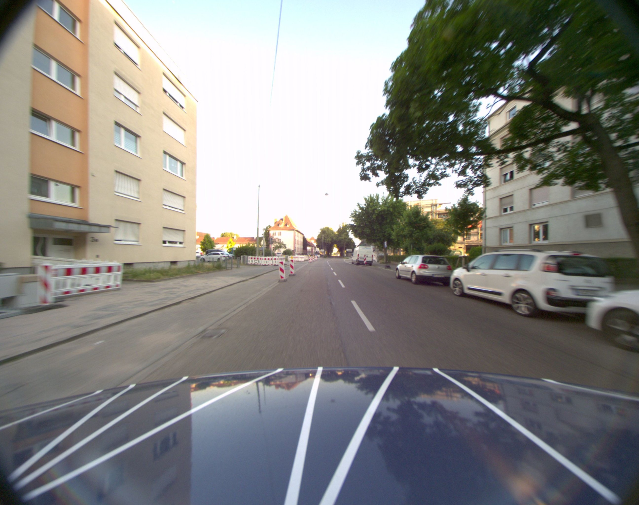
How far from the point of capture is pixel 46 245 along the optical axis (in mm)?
10194

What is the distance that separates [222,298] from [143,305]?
238 centimetres

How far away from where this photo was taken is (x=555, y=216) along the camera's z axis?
17.1 metres

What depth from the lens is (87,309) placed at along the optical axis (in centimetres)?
662

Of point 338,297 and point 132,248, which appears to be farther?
point 132,248

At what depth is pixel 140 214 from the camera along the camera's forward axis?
14.3 meters

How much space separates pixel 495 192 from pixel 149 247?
30933 mm

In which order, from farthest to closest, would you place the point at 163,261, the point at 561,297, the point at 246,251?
1. the point at 246,251
2. the point at 163,261
3. the point at 561,297

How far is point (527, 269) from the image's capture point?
5324 millimetres

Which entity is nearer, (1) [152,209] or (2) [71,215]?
(2) [71,215]

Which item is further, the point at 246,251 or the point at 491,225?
the point at 246,251

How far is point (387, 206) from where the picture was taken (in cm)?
3581

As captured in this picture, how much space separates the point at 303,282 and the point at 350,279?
309 cm

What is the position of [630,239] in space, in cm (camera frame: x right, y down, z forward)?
(961, -48, 694)

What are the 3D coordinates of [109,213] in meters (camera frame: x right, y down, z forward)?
(-11.58, -2.25, 12.31)

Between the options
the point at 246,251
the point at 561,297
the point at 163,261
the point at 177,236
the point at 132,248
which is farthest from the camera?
the point at 246,251

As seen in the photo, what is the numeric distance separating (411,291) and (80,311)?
11146 millimetres

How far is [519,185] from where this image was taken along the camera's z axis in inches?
796

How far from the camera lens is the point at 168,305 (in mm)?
7100

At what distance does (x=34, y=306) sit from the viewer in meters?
6.20

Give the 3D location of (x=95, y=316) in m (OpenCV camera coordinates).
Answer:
(-5.84, 1.59, 5.83)

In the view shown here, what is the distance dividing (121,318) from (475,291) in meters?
9.89

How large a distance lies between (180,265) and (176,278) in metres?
5.39
